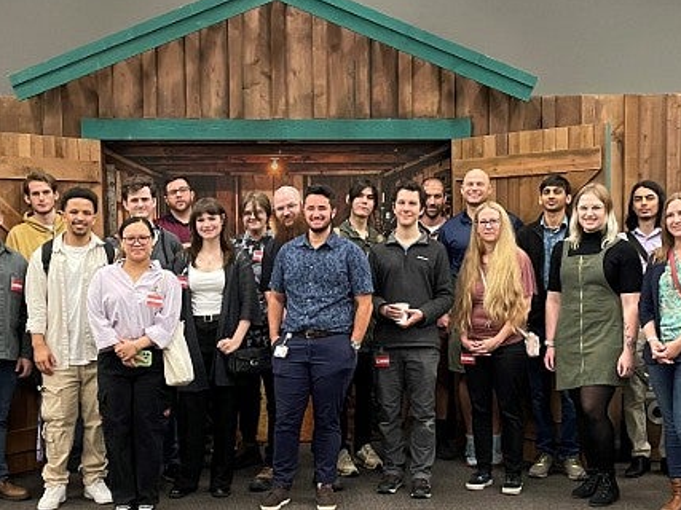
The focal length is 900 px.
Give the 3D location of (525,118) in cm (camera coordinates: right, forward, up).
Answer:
(134, 669, 100)

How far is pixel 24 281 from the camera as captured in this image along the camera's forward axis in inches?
180

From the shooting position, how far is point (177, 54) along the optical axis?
252 inches

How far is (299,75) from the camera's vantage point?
654 centimetres

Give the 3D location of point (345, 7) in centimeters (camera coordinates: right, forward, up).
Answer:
(3, 641, 176)

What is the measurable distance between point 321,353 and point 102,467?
1341mm

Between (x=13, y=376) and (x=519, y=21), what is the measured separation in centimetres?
618

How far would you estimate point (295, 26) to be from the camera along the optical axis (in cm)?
651

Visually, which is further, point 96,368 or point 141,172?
point 141,172

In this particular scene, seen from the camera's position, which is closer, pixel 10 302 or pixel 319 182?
pixel 10 302

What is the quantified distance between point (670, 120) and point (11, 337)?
4.85 meters

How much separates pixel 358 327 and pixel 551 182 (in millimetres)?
1547

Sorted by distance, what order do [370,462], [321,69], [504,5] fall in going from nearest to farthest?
[370,462] < [321,69] < [504,5]

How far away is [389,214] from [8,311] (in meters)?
3.23

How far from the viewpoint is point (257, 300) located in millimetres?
4715

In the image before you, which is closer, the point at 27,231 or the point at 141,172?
the point at 27,231

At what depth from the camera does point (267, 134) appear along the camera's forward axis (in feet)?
21.3

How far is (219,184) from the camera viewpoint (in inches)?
265

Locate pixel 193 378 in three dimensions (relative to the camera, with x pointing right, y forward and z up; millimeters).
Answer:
(-744, 4485, -626)

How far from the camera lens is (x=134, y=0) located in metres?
8.47

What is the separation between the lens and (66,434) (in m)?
4.54

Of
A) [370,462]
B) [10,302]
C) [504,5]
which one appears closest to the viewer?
[10,302]

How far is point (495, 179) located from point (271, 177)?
166 centimetres
